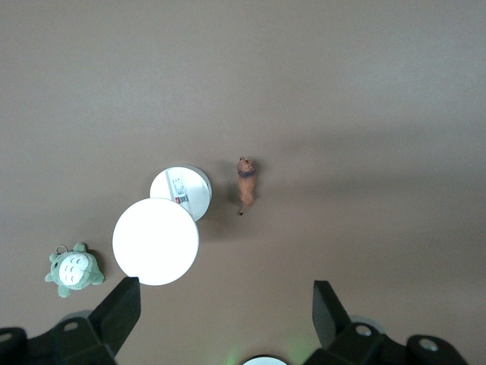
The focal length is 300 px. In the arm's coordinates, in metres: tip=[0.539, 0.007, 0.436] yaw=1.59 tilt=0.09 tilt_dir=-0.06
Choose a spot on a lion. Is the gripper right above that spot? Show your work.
Lion: pixel (247, 178)
Going straight down, the gripper lands at: (241, 183)
Gap right in the image: about 0.011 m
Gap up in the image: about 0.011 m
Image right, in the arm's axes = (cos(yaw), sin(yaw)) = (cos(1.59), sin(1.59)) = (-0.019, 1.000)
Image up, in the arm's axes = (-sin(yaw), cos(yaw)) = (-1.000, -0.019)
Move = gap right * image right + gap up * image up = 0.011 * (-0.019, 1.000) + 0.011 * (-1.000, -0.019) = (-0.011, 0.011) m
Goal = tip + move = (0.539, 0.007) + (-0.011, 0.011) = (0.528, 0.018) m
Distance to move = sqrt((-0.011)^2 + 0.011^2) = 0.016 m
Lined up (within 0.02 m)? 0.016 < 0.02, so yes
